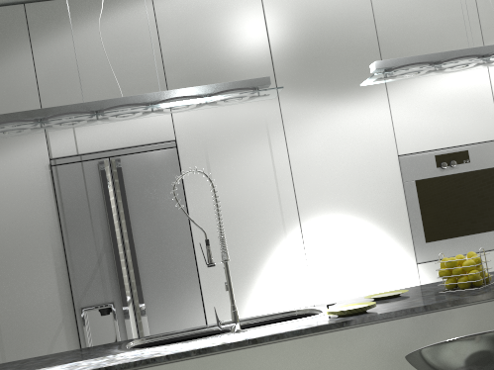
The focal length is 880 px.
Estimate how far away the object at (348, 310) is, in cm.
375.8
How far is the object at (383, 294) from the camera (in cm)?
420.3
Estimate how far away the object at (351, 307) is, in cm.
375.9
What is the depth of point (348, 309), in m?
3.75
